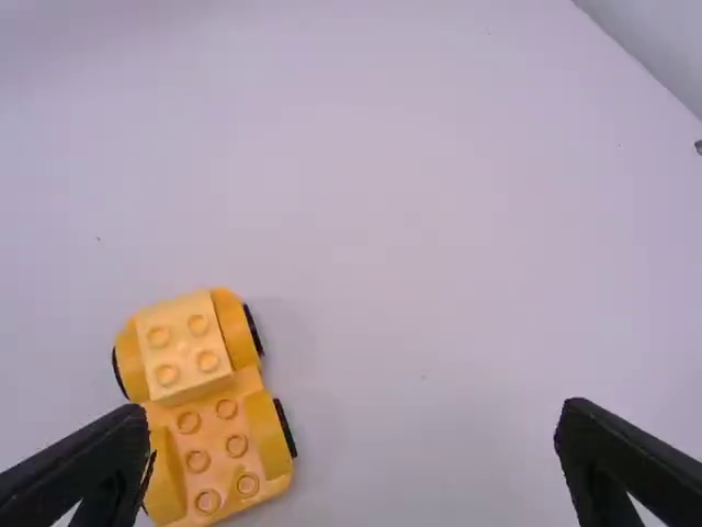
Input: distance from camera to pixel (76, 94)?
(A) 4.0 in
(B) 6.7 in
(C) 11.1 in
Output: C
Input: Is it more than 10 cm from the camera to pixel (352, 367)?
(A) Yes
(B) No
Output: A
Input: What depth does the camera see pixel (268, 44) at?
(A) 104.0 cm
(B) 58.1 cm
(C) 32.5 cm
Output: C
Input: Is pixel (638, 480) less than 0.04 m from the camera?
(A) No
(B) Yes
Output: A
